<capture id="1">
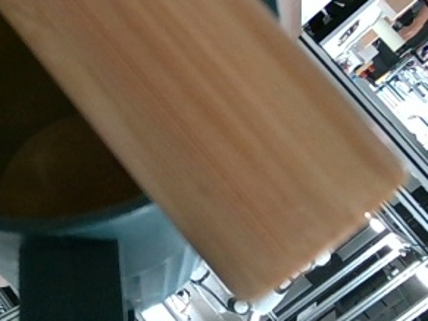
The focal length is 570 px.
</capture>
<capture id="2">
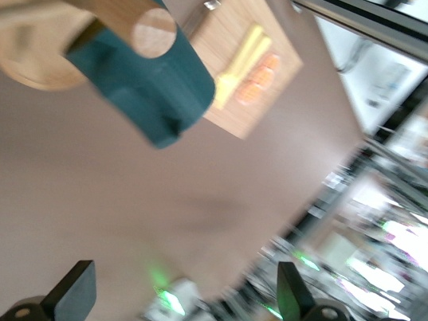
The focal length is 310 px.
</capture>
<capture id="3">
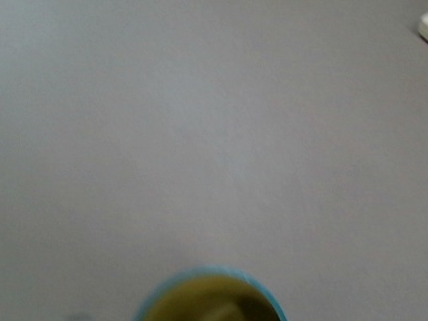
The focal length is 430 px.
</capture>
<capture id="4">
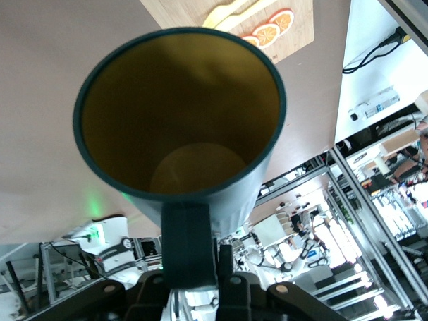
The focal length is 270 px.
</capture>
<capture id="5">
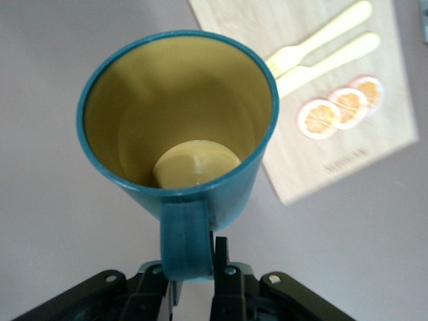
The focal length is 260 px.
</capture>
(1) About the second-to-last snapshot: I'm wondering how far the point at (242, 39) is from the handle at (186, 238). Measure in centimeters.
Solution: 8.1
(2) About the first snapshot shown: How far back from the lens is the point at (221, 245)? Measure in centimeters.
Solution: 8.9
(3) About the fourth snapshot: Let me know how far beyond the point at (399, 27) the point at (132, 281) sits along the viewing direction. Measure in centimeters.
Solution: 30.9
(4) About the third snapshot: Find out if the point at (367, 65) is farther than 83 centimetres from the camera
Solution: no
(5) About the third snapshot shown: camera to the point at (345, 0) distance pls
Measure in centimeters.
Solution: 40.3
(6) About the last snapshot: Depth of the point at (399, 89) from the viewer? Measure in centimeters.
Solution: 38.6
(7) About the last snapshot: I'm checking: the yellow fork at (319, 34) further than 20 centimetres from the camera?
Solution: yes
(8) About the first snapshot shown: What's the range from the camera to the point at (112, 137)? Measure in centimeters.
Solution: 9.0
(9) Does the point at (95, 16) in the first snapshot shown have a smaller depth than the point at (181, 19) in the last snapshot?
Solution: yes
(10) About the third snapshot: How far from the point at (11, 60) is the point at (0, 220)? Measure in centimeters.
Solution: 17.8
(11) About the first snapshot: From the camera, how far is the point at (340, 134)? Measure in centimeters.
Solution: 8.7
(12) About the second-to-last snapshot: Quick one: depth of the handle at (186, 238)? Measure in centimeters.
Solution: 9.5
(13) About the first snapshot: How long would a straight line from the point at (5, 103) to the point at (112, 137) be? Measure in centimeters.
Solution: 8.7
